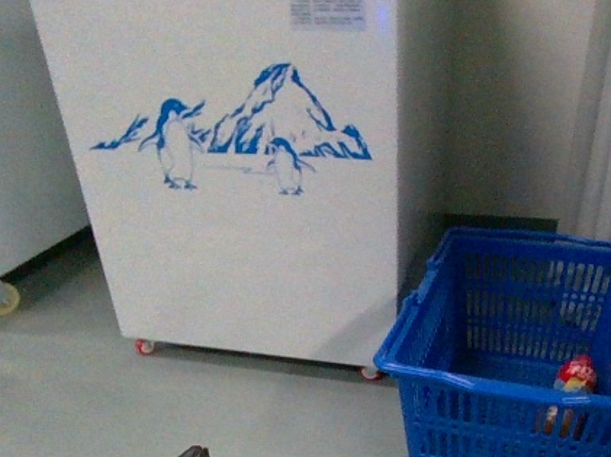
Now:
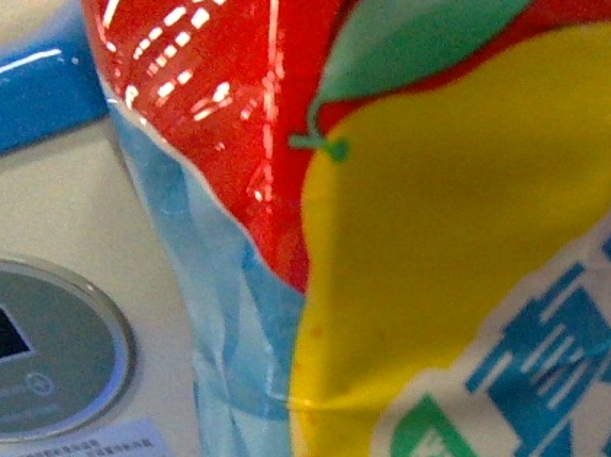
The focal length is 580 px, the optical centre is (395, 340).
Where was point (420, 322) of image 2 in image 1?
out of view
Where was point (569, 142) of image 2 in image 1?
out of view
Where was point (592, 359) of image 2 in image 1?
out of view
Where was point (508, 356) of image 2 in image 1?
out of view
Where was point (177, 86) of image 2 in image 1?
out of view
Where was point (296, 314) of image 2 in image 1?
out of view
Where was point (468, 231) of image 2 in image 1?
out of view
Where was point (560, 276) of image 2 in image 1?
out of view
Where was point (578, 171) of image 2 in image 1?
out of view
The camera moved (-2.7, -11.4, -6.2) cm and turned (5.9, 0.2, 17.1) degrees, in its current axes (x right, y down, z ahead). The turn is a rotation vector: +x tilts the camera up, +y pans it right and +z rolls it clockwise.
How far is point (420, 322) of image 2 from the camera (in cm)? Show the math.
Match in image 1: out of view, so can't triangulate
Estimated depth ≈ 6.2 cm
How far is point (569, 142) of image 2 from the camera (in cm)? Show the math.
Match in image 1: out of view, so can't triangulate
Estimated depth ≈ 6.1 cm
